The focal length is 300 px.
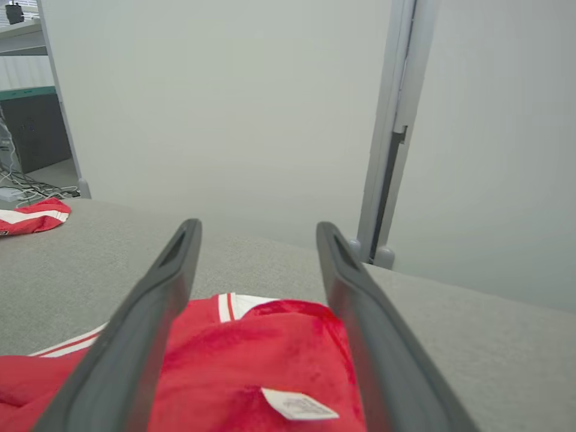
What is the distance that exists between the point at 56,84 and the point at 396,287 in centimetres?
112.7

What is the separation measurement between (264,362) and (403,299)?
217 millimetres

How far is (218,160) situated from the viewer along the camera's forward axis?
740 mm

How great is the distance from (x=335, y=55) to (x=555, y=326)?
1.662 ft

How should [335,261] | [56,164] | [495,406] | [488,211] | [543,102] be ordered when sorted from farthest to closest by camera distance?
[56,164] → [488,211] → [543,102] → [495,406] → [335,261]

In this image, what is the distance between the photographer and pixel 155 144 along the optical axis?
2.637 ft

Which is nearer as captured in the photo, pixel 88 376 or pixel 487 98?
pixel 88 376

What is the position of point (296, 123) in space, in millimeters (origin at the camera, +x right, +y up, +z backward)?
(16, 195, -624)

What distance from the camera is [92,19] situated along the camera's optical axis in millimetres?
717

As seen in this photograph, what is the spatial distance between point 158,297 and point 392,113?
0.57 m

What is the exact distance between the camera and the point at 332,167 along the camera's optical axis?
2.079ft

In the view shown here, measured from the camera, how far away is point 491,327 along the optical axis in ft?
0.99

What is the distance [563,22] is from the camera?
16.40 inches

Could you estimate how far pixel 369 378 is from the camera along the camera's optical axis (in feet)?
0.22

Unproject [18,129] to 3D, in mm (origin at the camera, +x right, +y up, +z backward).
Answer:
(-1626, 525, -1595)

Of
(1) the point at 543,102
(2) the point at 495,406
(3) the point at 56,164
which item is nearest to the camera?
(2) the point at 495,406

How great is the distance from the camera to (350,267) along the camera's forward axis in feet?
0.29

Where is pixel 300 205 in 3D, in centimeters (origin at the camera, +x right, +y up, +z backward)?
(2.8, 2.5, -69.9)

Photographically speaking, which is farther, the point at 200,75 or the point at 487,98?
the point at 200,75

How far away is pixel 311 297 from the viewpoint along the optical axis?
0.32m

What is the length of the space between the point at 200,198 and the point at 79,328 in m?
0.58

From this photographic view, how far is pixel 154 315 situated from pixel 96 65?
97.8 cm
